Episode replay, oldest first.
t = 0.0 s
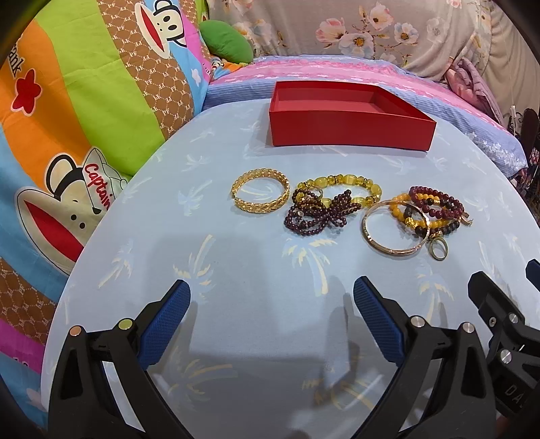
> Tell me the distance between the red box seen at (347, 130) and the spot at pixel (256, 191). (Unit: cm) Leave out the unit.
14.3
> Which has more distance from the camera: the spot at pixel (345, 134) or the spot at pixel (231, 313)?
spot at pixel (345, 134)
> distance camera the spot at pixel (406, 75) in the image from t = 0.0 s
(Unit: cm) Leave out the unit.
76.8
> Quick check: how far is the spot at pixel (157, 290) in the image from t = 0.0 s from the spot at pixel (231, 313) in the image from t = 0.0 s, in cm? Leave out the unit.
6.3
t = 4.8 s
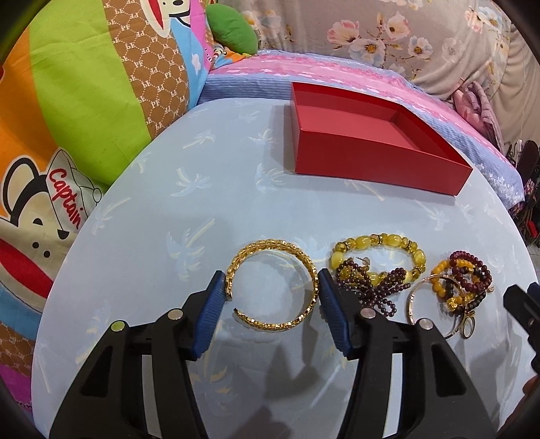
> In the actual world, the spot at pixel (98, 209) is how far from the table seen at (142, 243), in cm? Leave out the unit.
8.7
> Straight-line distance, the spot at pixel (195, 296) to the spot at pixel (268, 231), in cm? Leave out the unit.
8.2
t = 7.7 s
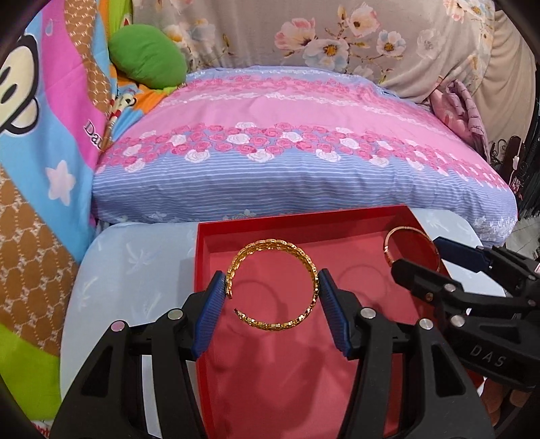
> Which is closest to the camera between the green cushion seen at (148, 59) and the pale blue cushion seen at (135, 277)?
pale blue cushion
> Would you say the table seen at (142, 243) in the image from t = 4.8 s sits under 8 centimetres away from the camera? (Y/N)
N
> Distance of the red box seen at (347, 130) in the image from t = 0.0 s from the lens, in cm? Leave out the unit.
23.2
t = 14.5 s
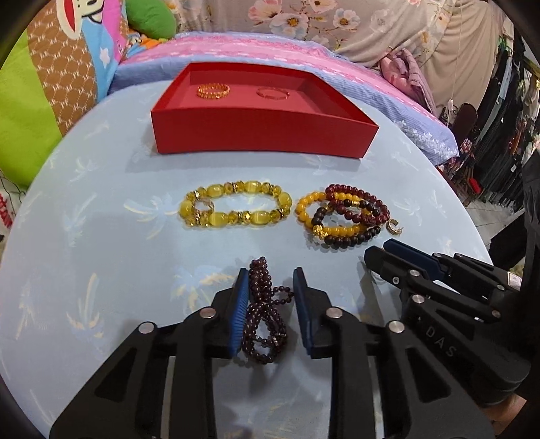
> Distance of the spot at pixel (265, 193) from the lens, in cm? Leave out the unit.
17.5
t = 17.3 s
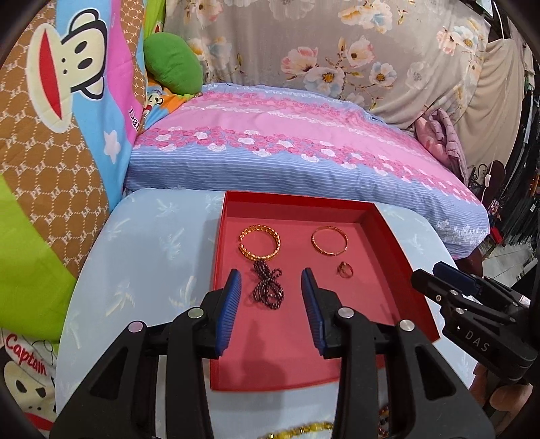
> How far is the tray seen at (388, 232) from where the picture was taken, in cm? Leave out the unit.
27.2
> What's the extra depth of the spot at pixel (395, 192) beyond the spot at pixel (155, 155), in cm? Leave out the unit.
7.7
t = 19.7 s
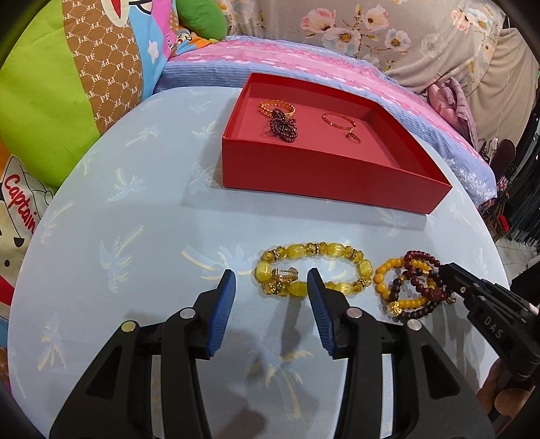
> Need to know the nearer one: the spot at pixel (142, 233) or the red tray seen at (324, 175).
spot at pixel (142, 233)
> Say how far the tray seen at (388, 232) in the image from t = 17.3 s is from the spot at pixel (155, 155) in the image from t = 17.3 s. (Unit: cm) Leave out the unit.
43.3
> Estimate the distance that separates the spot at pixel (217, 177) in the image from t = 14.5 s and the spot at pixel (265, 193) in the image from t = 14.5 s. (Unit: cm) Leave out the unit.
4.5
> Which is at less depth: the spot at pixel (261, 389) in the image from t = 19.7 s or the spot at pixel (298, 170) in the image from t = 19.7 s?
spot at pixel (261, 389) in the image from t = 19.7 s
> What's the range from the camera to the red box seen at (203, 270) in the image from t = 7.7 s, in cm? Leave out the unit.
17.4
